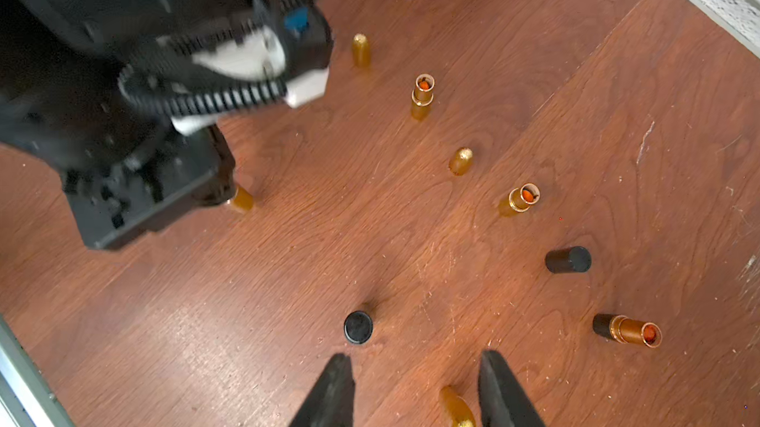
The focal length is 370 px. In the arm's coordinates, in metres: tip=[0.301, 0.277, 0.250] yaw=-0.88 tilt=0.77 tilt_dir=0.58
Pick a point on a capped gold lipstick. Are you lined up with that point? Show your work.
Capped gold lipstick: pixel (458, 411)
Going straight down, the gripper lands at: (393, 315)
Offset right in the image: about 0.046 m
Offset up in the image: about -0.056 m
Image right, in the arm's axes = (cos(yaw), sin(yaw)) = (cos(-0.88), sin(-0.88)) = (0.637, -0.771)
Image up, in the arm's axes = (-sin(yaw), cos(yaw)) = (0.771, 0.637)
Move = offset right * image right + offset up * image up = 0.046 * (0.637, -0.771) + (-0.056) * (0.771, 0.637) = (-0.014, -0.071) m
Goal = tip + move = (0.301, 0.277) + (-0.014, -0.071) = (0.287, 0.206) m
Length of the move = sqrt((-0.014)^2 + (-0.071)^2) = 0.072 m
Lined up (within 0.02 m)? 0.072 >= 0.02, so no
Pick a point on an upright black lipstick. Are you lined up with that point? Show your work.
Upright black lipstick: pixel (359, 326)
Going straight down, the gripper lands at: (393, 315)
Offset right in the image: about -0.025 m
Offset up in the image: about -0.002 m
Image right, in the arm's axes = (cos(yaw), sin(yaw)) = (cos(-0.88), sin(-0.88)) = (0.637, -0.771)
Image up, in the arm's axes = (-sin(yaw), cos(yaw)) = (0.771, 0.637)
Move = offset right * image right + offset up * image up = -0.025 * (0.637, -0.771) + (-0.002) * (0.771, 0.637) = (-0.017, 0.018) m
Goal = tip + move = (0.301, 0.277) + (-0.017, 0.018) = (0.284, 0.295) m
Length of the move = sqrt((-0.017)^2 + 0.018^2) = 0.025 m
Lined up (within 0.02 m)? 0.025 >= 0.02, so no
